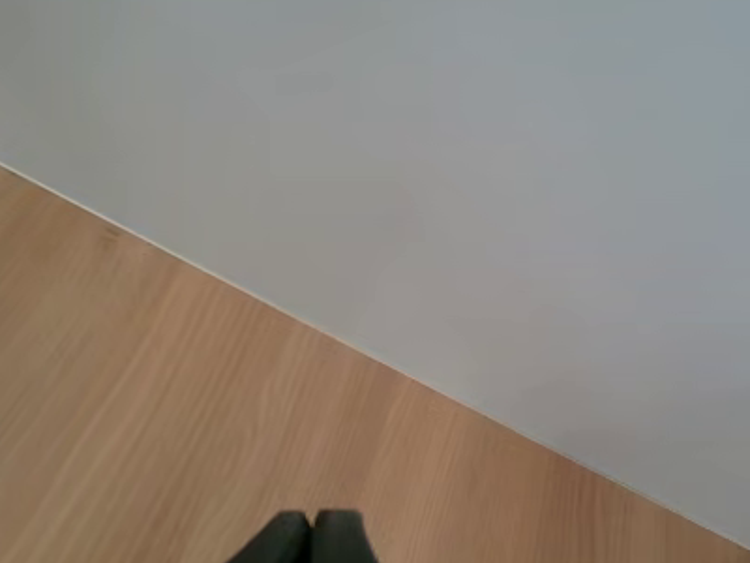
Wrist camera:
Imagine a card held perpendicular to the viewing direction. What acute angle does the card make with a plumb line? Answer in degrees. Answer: 51
